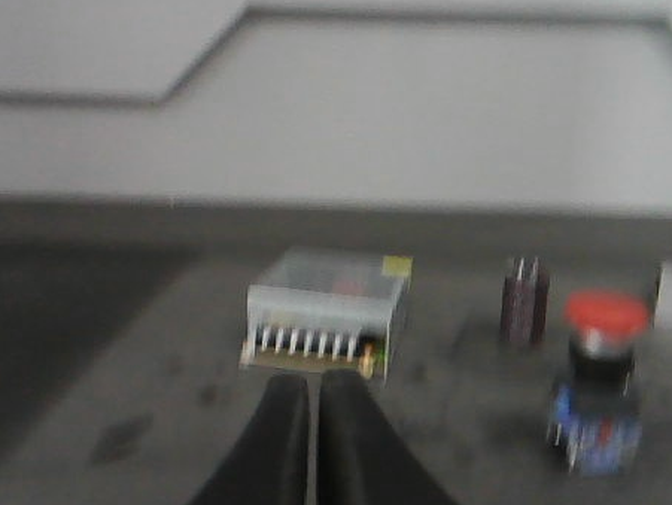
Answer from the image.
Quick sanity check: the surface at (254, 350) more than 80 cm out from the camera? Reply YES or NO.
NO.
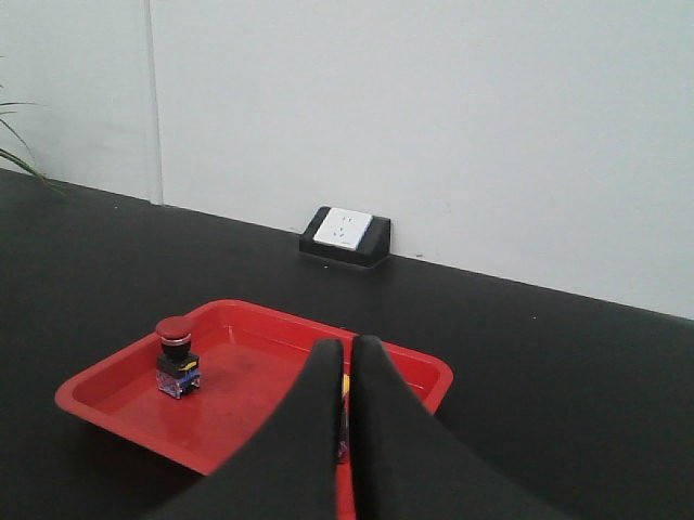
Quick sanity check: the surface at (313, 62) more than 140 cm out from the camera? Reply YES or NO.
NO.
